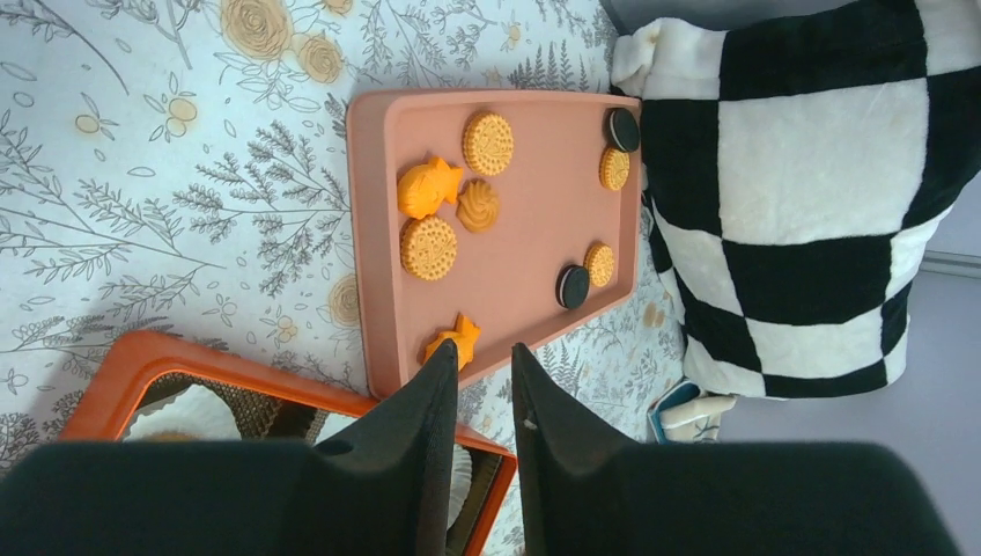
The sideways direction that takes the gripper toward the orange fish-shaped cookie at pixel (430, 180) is left.
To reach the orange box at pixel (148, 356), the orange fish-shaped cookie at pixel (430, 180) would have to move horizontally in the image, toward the left.
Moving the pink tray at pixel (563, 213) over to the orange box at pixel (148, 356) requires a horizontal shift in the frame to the left.
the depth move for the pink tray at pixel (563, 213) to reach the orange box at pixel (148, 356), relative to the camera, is closer
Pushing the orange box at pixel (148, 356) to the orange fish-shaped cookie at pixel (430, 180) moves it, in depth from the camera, farther
